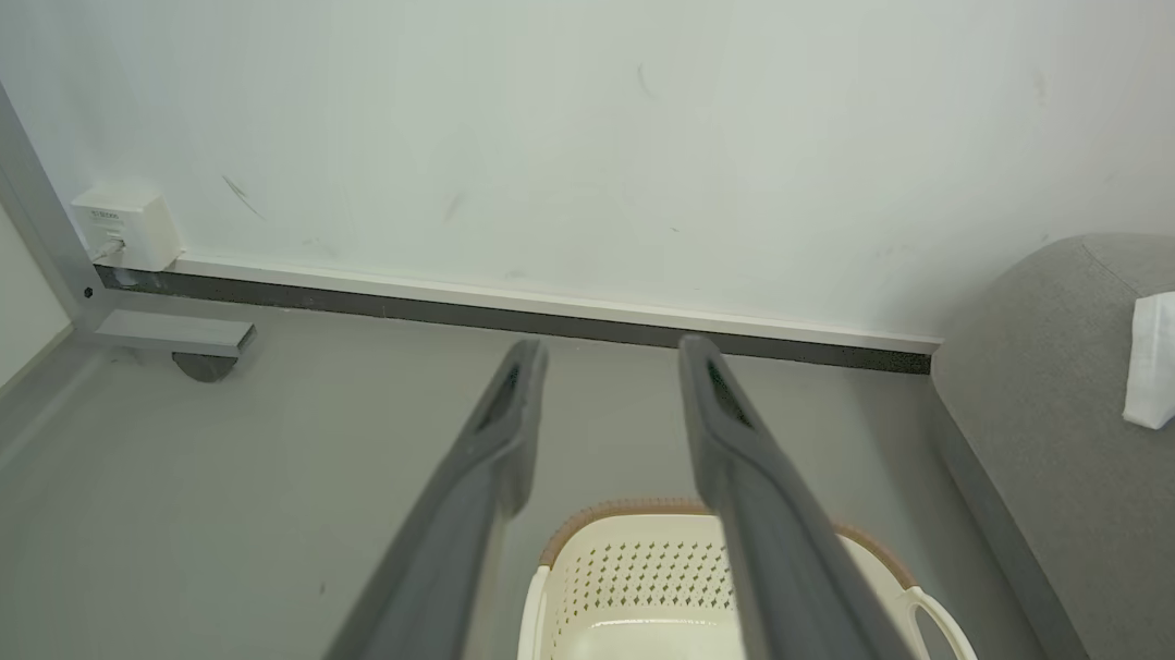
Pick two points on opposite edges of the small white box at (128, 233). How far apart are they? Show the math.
Actual size ≈ 10.6 cm
Endpoints: (111, 186), (142, 269)
Size in the image = √((142 - 111)² + (269 - 186)²) = 89 px
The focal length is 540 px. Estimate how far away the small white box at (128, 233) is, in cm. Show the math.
Depth = focal length · actual size / size in the image = 540 · 10.6 / 89 = 64.3 cm
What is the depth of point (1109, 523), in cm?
42.0
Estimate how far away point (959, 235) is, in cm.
68.5
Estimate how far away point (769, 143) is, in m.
0.61
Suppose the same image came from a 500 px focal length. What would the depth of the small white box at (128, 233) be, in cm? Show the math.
Depth = focal length · actual size / size in the image = 500 · 10.6 / 89 = 59.6 cm
